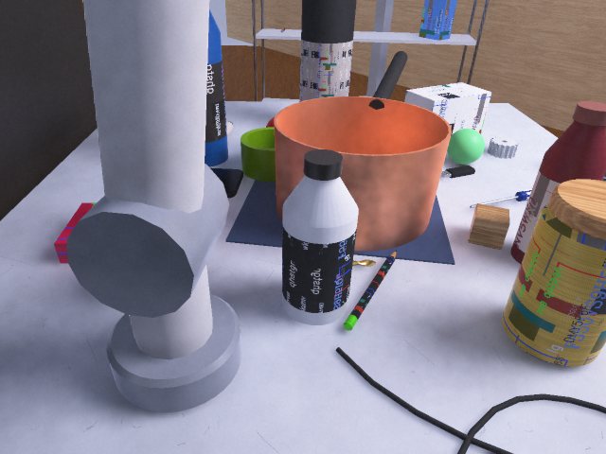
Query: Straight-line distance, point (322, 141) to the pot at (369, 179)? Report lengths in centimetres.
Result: Roughly 19.4cm.
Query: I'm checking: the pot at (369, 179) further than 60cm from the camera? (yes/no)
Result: No.
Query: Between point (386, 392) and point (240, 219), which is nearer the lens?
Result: Point (386, 392).
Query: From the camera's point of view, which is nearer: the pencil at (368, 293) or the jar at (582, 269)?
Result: The jar.
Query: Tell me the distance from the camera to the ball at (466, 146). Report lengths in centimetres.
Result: Roughly 66.6cm.
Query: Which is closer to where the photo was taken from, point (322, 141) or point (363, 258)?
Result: Point (363, 258).
